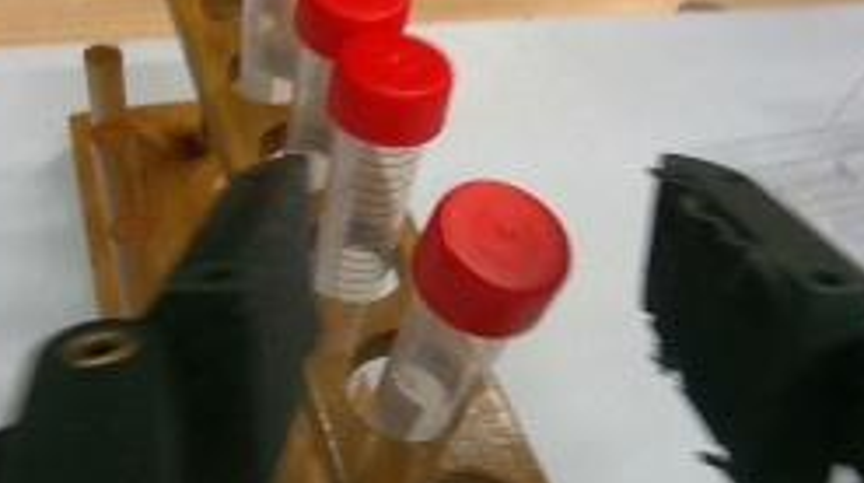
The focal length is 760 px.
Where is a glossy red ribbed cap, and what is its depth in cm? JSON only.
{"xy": [390, 75], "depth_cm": 12.5}
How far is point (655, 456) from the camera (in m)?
0.24
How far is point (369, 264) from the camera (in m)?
0.15
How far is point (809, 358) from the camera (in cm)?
7.3
